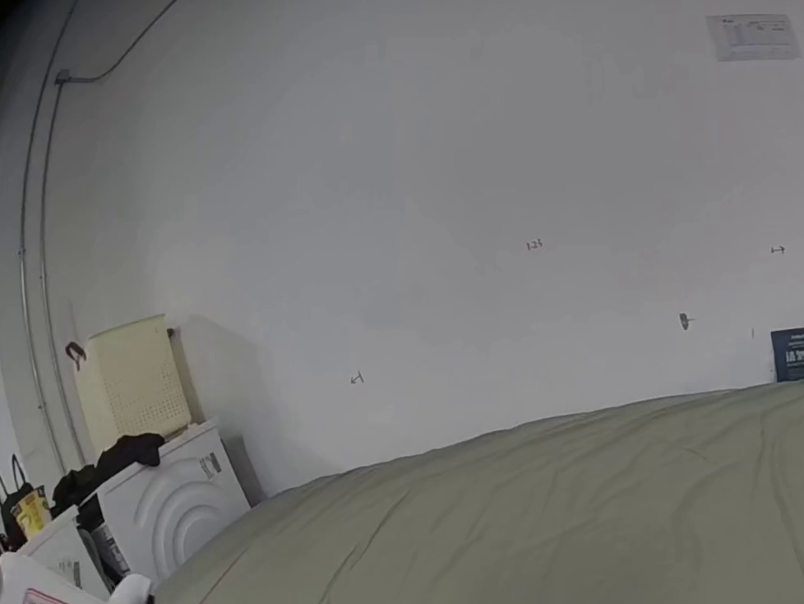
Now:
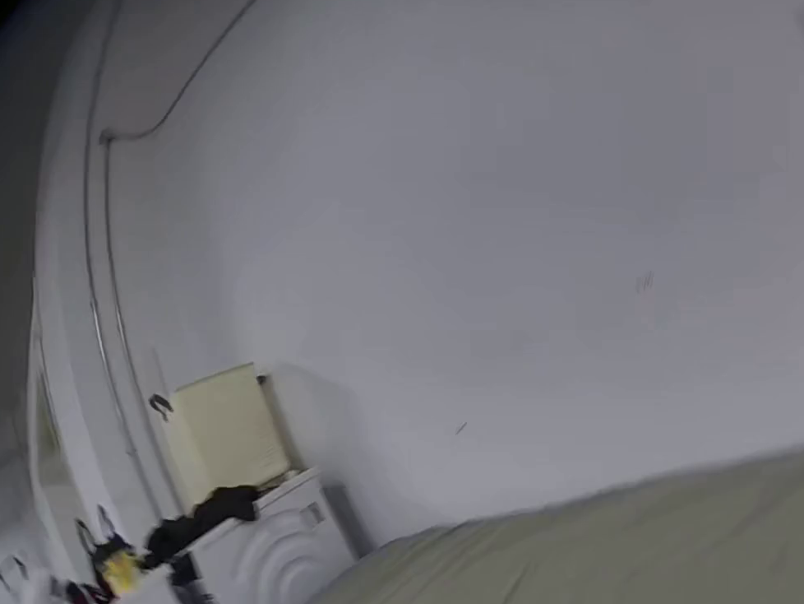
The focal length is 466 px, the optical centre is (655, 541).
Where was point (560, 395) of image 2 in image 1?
[449, 346]
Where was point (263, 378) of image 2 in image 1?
[172, 331]
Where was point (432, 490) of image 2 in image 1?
[324, 441]
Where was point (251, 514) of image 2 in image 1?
[154, 460]
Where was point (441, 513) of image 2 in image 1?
[332, 465]
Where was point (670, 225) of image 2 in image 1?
[564, 193]
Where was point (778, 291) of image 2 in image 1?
[656, 256]
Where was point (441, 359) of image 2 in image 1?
[342, 310]
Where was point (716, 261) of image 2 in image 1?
[602, 226]
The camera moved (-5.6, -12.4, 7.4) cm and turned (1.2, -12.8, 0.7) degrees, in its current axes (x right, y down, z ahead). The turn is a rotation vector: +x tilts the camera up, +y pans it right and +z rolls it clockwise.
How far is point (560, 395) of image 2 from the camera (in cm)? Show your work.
Match in image 1: (449, 346)
Lens distortion: too large to triangulate
Depth by eye: about 119.3 cm
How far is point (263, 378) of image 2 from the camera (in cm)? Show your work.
Match in image 1: (172, 331)
Lens distortion: too large to triangulate
Depth by eye: about 135.1 cm
